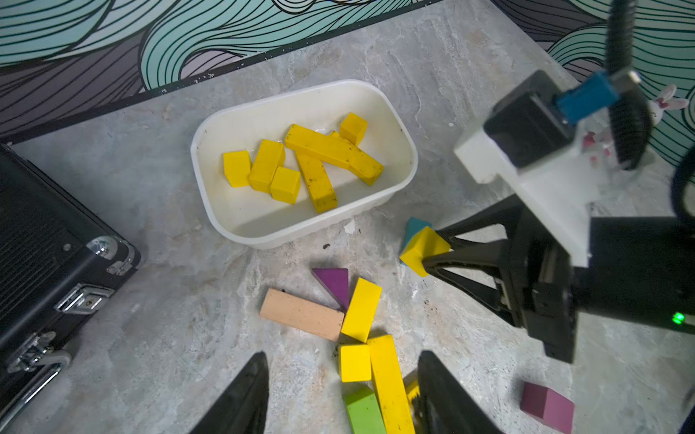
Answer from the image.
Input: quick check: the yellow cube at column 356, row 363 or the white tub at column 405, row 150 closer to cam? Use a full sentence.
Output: The yellow cube at column 356, row 363 and the white tub at column 405, row 150 differ in depth, and the closer of them is the yellow cube.
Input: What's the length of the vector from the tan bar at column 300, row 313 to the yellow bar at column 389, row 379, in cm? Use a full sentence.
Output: distance from the tan bar at column 300, row 313 to the yellow bar at column 389, row 379 is roughly 11.3 centimeters
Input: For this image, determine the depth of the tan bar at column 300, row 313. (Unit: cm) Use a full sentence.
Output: From where the picture was taken, the tan bar at column 300, row 313 is about 26.7 centimeters away.
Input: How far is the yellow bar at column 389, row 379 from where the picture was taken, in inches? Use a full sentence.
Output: Relative to the camera, the yellow bar at column 389, row 379 sits at a depth of 10.1 inches.
